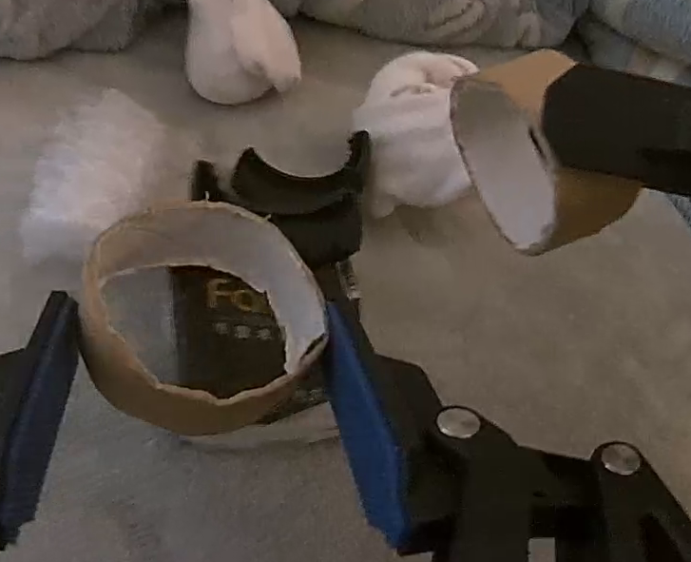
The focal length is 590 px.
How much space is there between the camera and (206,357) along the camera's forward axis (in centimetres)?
14.5

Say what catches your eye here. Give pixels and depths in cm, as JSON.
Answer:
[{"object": "black box", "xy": [232, 328], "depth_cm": 15.4}]

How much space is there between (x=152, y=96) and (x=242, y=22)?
49 mm

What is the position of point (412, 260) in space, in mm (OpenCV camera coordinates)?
(25, -7, 217)

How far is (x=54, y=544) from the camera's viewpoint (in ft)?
0.389

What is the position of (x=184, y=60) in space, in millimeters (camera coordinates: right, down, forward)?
(-70, -98, 240)

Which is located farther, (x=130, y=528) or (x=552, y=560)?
(x=552, y=560)

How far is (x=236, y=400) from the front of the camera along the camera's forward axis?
11.1 cm

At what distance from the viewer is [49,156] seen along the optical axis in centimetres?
15.3

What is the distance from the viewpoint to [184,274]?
15.6 cm

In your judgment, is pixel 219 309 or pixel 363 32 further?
pixel 363 32

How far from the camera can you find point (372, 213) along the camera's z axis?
21.7 cm

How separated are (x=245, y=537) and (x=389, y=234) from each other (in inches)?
4.89

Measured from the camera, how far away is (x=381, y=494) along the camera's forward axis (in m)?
0.080

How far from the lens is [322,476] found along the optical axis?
154 mm

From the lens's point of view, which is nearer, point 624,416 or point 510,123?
point 510,123

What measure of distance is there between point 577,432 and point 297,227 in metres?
0.124

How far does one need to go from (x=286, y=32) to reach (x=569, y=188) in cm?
16.3
